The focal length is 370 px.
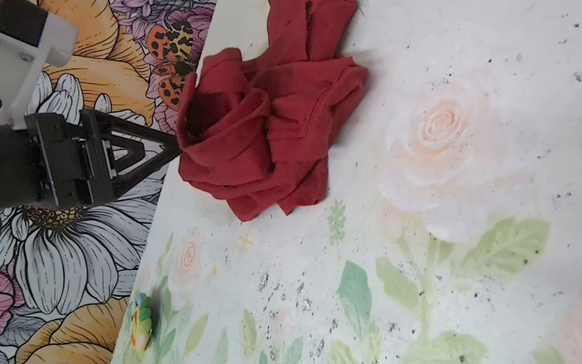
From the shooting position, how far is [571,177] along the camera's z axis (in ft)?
0.531

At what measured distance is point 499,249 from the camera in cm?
18.4

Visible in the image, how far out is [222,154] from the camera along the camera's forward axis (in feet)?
1.093

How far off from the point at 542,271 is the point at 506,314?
0.095ft

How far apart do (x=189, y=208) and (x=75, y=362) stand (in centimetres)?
32.6

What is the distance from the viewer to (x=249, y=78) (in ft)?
1.349

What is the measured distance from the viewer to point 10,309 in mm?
635

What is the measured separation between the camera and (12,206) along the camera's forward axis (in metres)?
0.317

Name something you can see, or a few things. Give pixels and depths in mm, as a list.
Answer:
- cloth (280, 117): 335 mm

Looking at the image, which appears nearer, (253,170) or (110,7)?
(253,170)

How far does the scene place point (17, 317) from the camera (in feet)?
2.093

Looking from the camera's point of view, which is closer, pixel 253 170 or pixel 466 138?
pixel 466 138

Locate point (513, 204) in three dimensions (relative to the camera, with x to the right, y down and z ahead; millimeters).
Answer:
(125, 12, 183)

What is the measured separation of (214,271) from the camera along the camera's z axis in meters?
0.451

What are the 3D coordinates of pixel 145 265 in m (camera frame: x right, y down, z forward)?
(-0.216, 0.123, 0.640)

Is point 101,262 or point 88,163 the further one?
point 101,262

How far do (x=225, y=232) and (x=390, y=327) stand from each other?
10.25 inches

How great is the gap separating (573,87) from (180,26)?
0.708m
